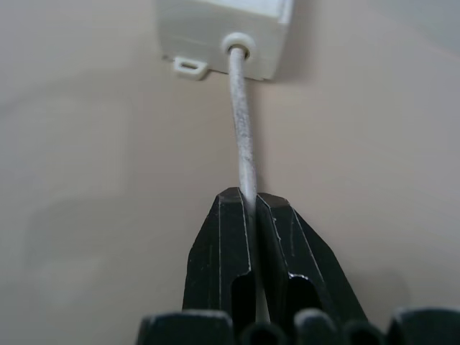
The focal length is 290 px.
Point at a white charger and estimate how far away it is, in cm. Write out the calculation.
Pixel: (198, 30)
Edge pixels: (159, 39), (284, 39)
Apparent size = 284 − 159 = 125 px
Physical size ≈ 4.8 cm
Distance from the camera = focal length × physical size / apparent size = 290 × 4.8 / 125 = 11.1 cm
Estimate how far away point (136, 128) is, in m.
0.119
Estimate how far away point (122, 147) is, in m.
0.117
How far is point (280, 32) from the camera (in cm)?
10.6
